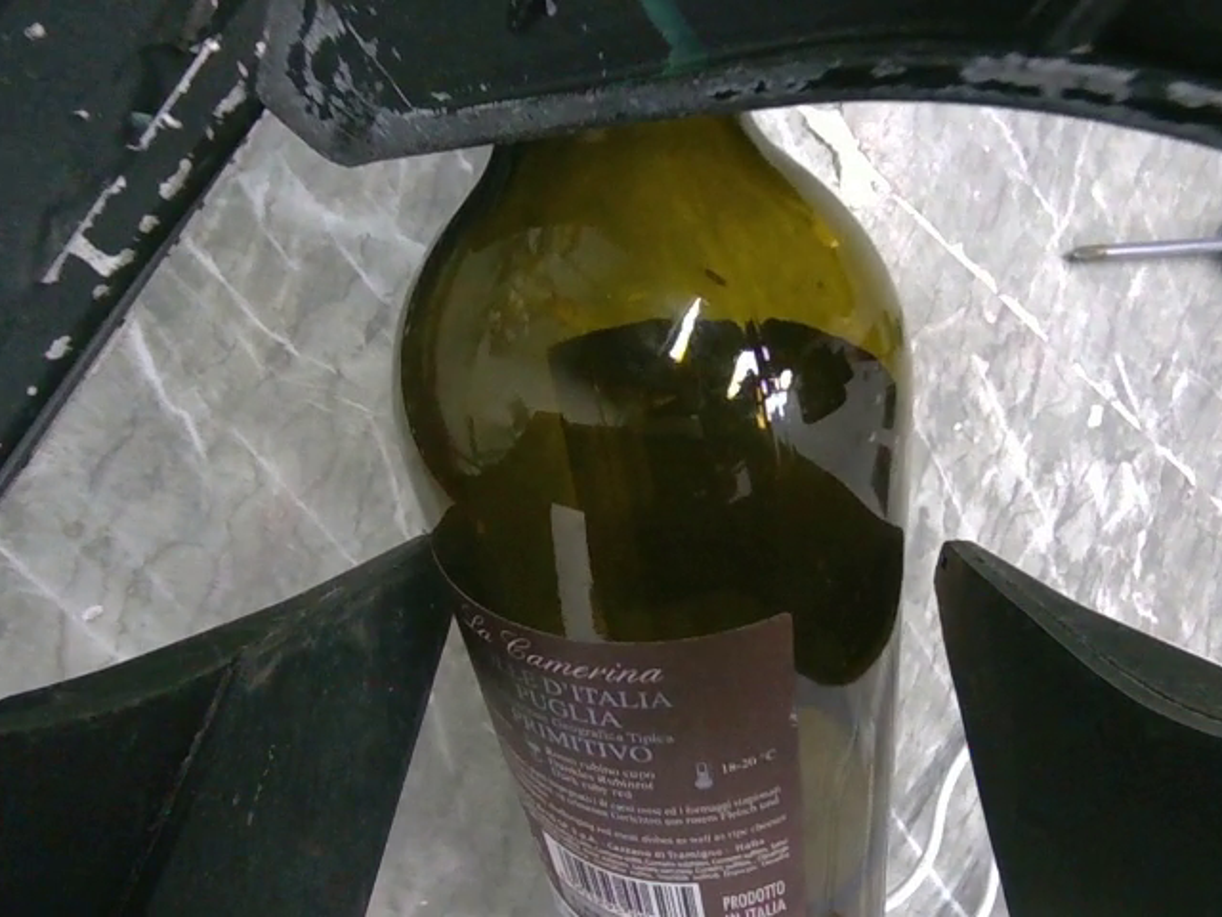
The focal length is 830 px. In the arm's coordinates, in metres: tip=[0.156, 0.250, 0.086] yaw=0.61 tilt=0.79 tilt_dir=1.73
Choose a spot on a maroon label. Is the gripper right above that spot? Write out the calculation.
Maroon label: at (648, 726)
Where the gripper would land: (689, 558)
Offset right in the image ≈ -0.020 m
Offset up in the image ≈ -0.011 m
Image right, in the arm's axes = (cos(yaw), sin(yaw)) = (cos(0.61), sin(0.61)) = (0.820, 0.573)
Image up, in the arm's axes = (-sin(yaw), cos(yaw)) = (-0.573, 0.820)
Move = offset right · image right + offset up · image up = -0.020 · (0.820, 0.573) + (-0.011) · (-0.573, 0.820) = (-0.010, -0.020) m
Goal = tip + move = (0.156, 0.250) + (-0.010, -0.020) = (0.146, 0.230) m
Distance to move = √((-0.010)² + (-0.020)²) = 0.022 m
Lined up (within 0.02 m)? 0.022 ≥ 0.02, so no
